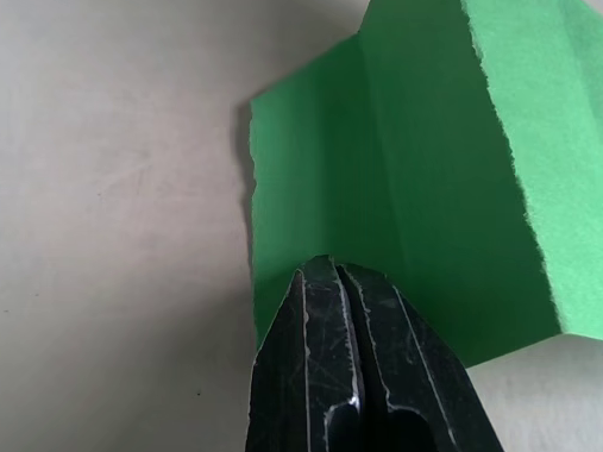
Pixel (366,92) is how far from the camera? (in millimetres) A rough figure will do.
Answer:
About 124 mm
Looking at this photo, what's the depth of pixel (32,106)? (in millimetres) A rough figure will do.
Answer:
About 110 mm
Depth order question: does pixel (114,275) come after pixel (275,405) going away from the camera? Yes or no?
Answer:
Yes
